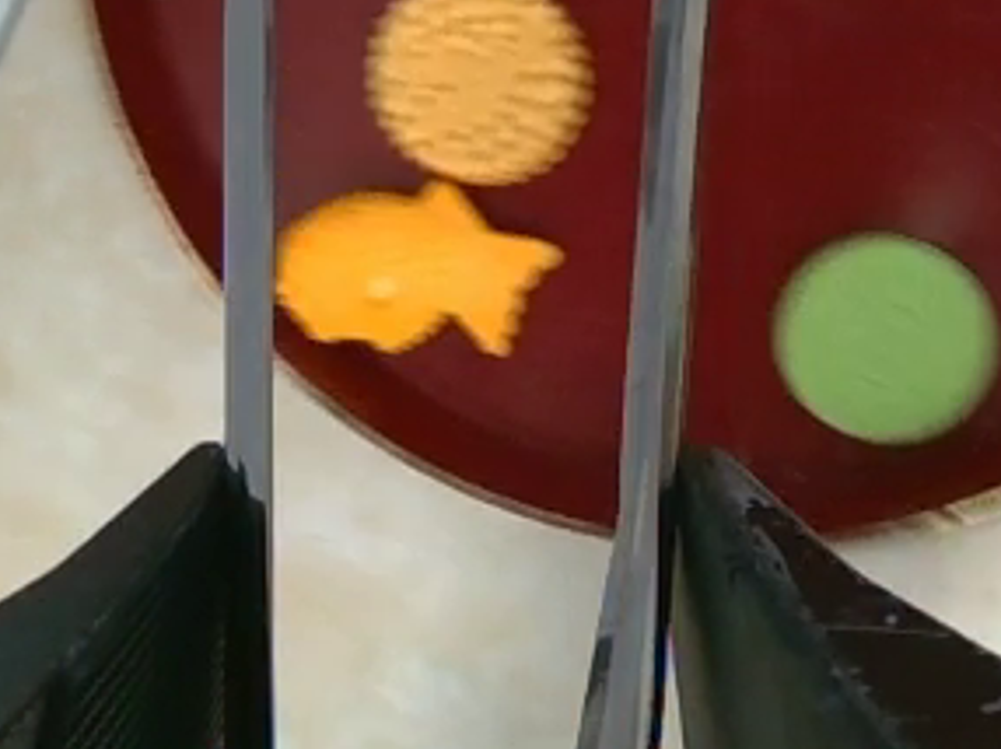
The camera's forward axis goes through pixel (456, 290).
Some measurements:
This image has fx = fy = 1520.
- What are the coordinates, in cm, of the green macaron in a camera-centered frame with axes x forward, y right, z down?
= [33.0, 9.5, 0.6]
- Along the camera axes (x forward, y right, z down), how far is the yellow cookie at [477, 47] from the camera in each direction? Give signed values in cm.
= [34.2, 0.5, -5.5]
